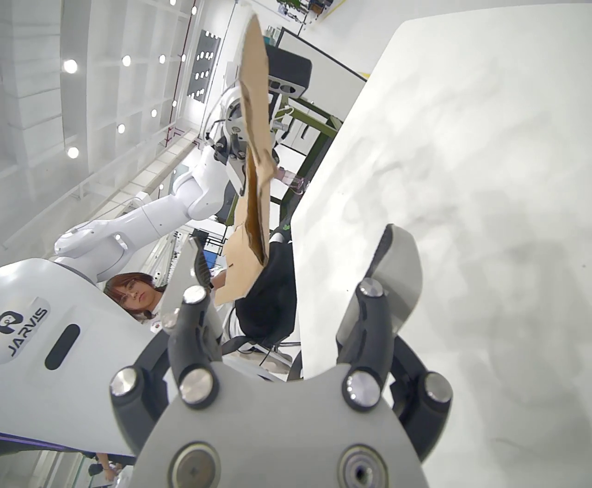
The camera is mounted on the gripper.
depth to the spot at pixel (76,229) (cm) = 47
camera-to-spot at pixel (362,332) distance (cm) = 7
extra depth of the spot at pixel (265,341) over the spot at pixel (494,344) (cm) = 72
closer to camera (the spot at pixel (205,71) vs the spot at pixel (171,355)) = spot at pixel (171,355)
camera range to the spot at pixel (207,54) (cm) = 554
